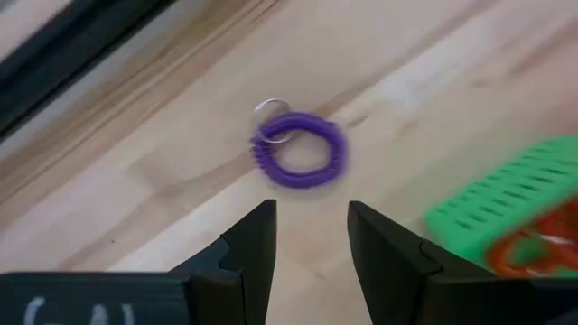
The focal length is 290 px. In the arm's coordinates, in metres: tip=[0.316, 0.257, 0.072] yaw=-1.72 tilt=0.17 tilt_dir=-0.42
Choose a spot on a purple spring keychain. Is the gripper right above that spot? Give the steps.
Purple spring keychain: pixel (300, 149)
Spot straight below the gripper: (304, 179)
Error right in the image ≈ -0.003 m
Error up in the image ≈ 0.017 m
Image right, in the arm's axes = (cos(yaw), sin(yaw)) = (cos(-1.72), sin(-1.72)) = (-0.149, -0.989)
Image up, in the arm's axes = (-sin(yaw), cos(yaw)) = (0.989, -0.149)
Move = error right × image right + error up × image up = -0.003 × (-0.149, -0.989) + 0.017 × (0.989, -0.149) = (0.017, 0.000) m
New position = tip + move = (0.316, 0.257) + (0.017, 0.000) = (0.333, 0.257) m
Distance to move = √(0.017² + 0.000²) = 0.017 m
Lined up (within 0.02 m)? 0.017 < 0.02, so yes
